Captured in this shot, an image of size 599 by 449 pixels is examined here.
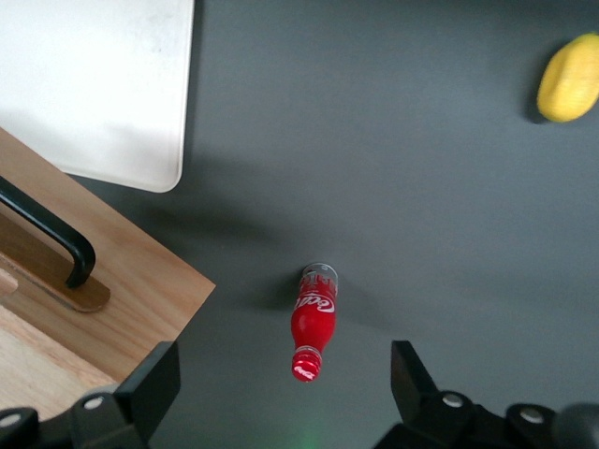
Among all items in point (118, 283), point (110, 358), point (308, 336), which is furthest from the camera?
point (308, 336)

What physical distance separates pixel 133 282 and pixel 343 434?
0.516m

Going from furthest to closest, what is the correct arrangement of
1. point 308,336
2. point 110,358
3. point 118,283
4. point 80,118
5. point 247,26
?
point 80,118 > point 247,26 > point 308,336 > point 118,283 > point 110,358

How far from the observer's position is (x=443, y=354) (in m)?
0.550

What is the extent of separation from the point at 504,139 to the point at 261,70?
0.305 metres

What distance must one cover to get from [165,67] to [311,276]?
0.321 metres

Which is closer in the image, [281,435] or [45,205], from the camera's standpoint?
[45,205]

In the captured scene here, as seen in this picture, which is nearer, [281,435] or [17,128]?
[17,128]

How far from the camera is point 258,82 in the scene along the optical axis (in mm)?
438

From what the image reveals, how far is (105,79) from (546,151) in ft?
1.817

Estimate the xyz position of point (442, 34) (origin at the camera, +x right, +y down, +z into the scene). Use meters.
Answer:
(0.155, -0.214, 0.400)

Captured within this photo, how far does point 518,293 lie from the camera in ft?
1.647

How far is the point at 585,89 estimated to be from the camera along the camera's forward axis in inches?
14.26

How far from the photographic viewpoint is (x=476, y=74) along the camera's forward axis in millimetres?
411

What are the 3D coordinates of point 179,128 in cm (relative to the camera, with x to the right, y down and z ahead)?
(-16.1, -12.5, 46.5)

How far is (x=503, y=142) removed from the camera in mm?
435

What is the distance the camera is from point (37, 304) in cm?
21.8

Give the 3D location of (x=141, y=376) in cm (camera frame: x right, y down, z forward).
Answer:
(-5.1, 4.8, 11.4)

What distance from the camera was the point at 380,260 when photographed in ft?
1.656

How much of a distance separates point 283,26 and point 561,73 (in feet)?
0.991

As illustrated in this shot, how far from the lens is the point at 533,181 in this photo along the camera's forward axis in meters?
0.447

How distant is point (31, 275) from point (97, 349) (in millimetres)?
64

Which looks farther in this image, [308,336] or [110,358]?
[308,336]
